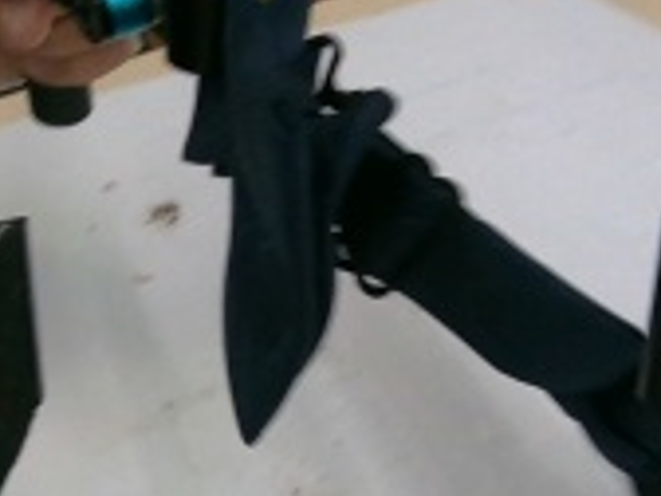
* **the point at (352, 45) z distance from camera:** 0.612 metres
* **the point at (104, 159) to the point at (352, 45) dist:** 0.198 metres
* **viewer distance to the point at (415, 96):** 0.541 metres
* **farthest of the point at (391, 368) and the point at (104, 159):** the point at (104, 159)
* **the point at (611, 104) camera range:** 0.500 metres
